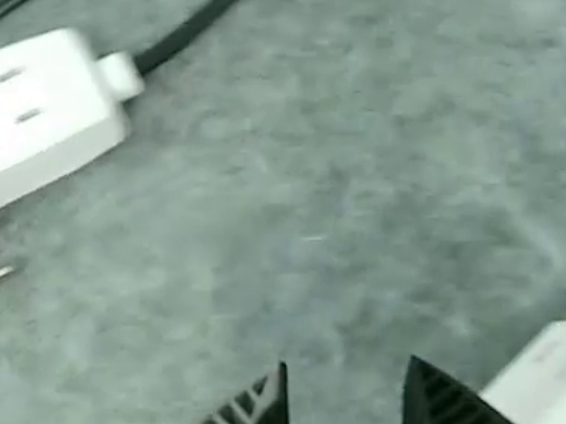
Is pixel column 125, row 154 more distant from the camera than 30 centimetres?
No.
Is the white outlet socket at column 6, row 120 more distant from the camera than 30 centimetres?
No.
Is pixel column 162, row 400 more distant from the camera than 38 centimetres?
No.
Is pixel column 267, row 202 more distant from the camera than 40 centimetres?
No.
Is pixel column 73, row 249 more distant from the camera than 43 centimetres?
No.
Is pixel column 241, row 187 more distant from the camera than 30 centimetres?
No.
